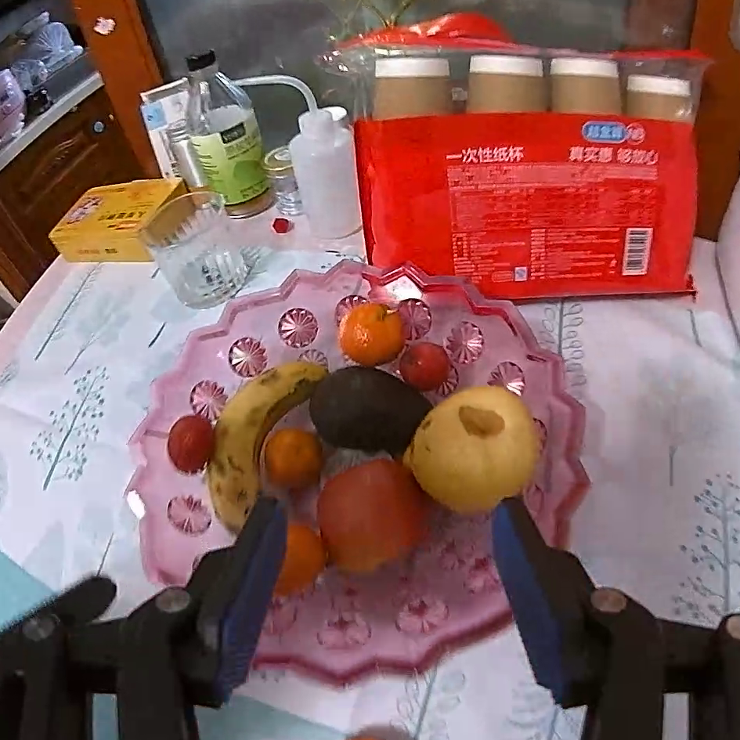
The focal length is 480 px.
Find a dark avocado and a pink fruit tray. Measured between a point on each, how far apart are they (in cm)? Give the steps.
Dark avocado: pixel (358, 406), depth: about 29.8 cm
Pink fruit tray: pixel (393, 619), depth: about 23.4 cm
Difference in the image plane: about 11.3 cm
Depth difference = 29.8 - 23.4 = 6.4 cm
Straight-line distance = sqrt(difference in the image plane^2 + depth difference^2) = sqrt(11.3^2 + 6.4^2) = 13.0 cm
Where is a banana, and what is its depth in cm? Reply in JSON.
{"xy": [279, 389], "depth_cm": 31.6}
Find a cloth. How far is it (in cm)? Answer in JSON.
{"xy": [715, 460], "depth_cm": 29.9}
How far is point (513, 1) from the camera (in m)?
0.335
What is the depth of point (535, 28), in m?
0.354
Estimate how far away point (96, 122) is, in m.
1.160
